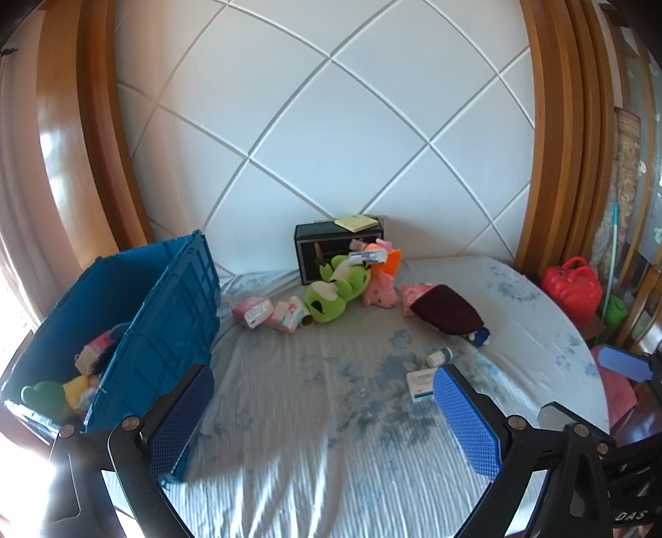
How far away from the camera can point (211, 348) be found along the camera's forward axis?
27.20 inches

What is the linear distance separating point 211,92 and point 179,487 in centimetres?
108.6

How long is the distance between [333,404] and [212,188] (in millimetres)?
789

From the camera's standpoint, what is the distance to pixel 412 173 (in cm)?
85.4

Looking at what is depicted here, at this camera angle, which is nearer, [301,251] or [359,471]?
[359,471]

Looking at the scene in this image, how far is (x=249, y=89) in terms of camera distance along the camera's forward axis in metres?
0.683

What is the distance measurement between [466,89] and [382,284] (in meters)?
0.746

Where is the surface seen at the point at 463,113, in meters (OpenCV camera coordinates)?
(0.457, -0.545, 0.729)

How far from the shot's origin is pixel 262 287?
935 mm

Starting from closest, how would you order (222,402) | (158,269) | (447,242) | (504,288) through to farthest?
(222,402) → (158,269) → (504,288) → (447,242)

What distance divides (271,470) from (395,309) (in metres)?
0.558

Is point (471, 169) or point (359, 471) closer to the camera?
point (359, 471)

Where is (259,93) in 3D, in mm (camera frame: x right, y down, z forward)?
(-220, -560, 693)

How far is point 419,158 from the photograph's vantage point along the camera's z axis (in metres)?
0.826

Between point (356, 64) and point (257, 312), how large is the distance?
81.6 centimetres

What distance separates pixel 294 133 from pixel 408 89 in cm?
40.3

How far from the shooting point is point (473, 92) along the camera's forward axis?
0.681 metres

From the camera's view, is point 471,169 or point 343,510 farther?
point 471,169

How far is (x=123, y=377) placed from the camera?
265mm

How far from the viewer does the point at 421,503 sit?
31.7 centimetres

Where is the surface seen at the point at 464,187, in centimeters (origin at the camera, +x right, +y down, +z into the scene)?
(49.6, -30.9, 87.7)

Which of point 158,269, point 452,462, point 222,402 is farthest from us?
point 158,269

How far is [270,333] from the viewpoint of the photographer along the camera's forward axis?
73.5cm
